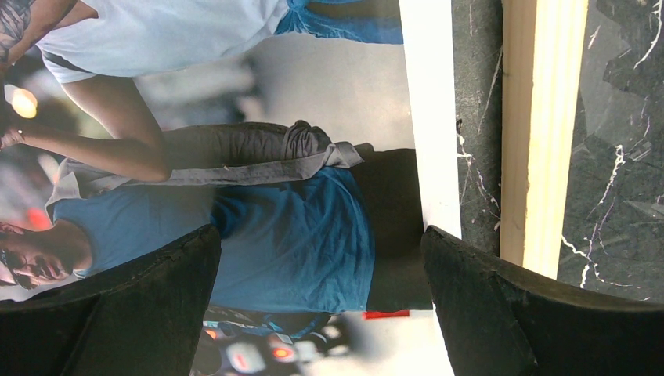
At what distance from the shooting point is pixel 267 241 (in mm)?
154

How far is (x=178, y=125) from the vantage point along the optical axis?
12.9 cm

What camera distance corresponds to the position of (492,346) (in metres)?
0.088

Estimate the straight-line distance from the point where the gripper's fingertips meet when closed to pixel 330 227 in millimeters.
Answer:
5

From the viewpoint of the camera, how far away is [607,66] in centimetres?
12.1

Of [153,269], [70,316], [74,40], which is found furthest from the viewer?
[74,40]

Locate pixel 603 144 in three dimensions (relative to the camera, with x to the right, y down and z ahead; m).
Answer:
(0.112, -0.019, 0.135)

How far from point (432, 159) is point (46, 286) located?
0.630 feet

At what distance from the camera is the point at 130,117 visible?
0.417 feet

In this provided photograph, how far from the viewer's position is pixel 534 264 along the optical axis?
0.486ft

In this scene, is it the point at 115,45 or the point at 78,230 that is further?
the point at 78,230

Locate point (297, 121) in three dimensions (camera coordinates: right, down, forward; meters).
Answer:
(-0.011, -0.026, 0.128)

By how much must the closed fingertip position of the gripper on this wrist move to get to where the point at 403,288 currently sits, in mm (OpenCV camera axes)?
(41, 30, 17)

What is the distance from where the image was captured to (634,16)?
0.114 metres

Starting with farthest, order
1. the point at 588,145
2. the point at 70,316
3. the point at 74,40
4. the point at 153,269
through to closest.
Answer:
the point at 588,145 > the point at 74,40 > the point at 153,269 > the point at 70,316

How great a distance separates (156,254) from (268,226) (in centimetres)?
5.2

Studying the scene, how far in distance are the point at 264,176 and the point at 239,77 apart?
40mm

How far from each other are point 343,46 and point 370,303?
120 mm

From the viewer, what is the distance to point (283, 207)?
0.145m

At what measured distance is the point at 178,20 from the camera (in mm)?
112

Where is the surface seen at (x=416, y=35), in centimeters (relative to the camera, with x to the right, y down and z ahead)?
(3.1, -5.2, 11.4)

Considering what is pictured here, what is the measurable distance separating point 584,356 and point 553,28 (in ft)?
0.333

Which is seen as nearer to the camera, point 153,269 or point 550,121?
point 153,269

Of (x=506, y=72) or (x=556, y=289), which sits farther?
(x=506, y=72)

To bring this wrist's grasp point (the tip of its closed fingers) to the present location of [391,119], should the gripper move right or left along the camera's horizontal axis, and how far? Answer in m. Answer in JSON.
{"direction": "right", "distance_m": 0.027}

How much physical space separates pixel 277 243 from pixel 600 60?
144 mm

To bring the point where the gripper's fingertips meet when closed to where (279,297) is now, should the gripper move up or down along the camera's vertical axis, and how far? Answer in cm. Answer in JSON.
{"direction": "down", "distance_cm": 3.5}
